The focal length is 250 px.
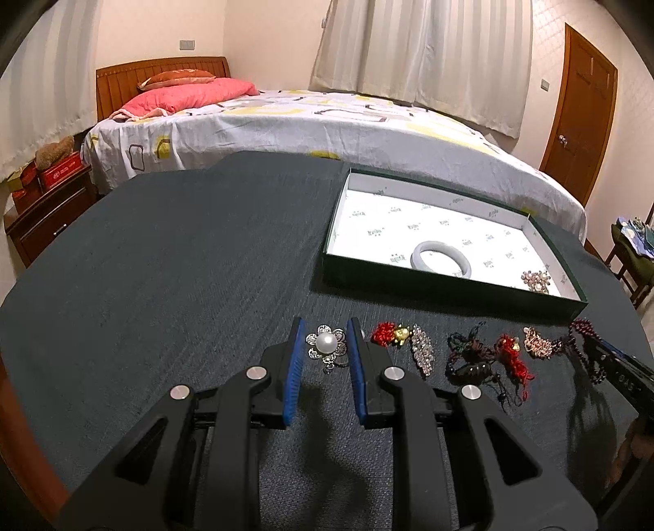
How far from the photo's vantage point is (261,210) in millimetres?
310

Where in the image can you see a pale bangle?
(441,254)

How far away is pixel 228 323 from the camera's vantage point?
0.18 meters

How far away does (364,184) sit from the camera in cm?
36.5

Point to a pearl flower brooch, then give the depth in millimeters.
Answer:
(326, 345), 119 millimeters

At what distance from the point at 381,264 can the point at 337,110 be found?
0.76 metres

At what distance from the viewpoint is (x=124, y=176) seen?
719mm

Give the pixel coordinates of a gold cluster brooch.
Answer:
[536, 281]

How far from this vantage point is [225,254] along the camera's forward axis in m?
0.24

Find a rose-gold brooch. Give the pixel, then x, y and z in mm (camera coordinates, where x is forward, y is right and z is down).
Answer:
[535,343], at (174, 205, 78)

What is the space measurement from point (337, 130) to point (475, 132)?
1.32m

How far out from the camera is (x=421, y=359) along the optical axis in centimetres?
16.7

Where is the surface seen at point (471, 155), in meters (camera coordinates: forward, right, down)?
(0.499, 0.353, -0.264)

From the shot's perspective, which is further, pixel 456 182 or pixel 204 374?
pixel 456 182

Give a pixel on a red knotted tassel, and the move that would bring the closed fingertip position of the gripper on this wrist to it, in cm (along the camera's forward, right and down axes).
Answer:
[512, 360], offset (2.8, 15.8, 4.6)

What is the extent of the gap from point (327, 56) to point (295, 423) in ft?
6.89

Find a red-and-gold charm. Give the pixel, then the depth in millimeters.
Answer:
[388,333], 173 millimeters

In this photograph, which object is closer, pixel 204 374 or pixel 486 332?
pixel 204 374

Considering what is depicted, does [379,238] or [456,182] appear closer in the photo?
[379,238]

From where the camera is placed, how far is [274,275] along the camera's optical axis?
0.743ft

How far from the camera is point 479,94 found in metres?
1.29

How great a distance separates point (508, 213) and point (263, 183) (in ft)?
1.35

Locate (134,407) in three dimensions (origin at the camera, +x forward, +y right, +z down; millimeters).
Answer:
(115, -134, 100)
